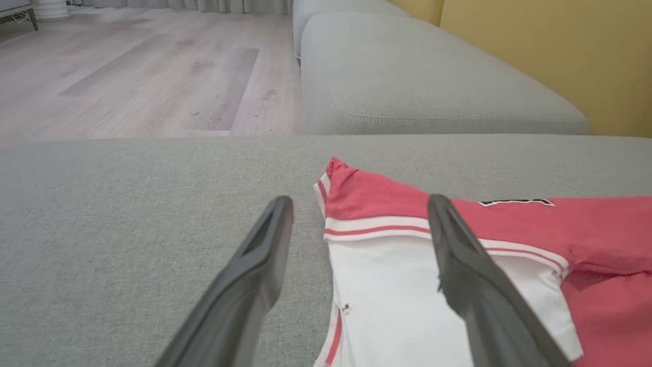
Question: From where this photo was taken, how far away is the spot at (393, 305)?
Answer: 19.1 centimeters

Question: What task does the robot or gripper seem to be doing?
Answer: Picking up or folding clothing

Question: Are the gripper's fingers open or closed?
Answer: Open

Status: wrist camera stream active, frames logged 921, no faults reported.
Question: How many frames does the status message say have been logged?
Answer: 921 frames

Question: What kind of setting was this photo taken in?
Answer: It shows an indoor room with a fabric sofa and a pale wood-look floor.

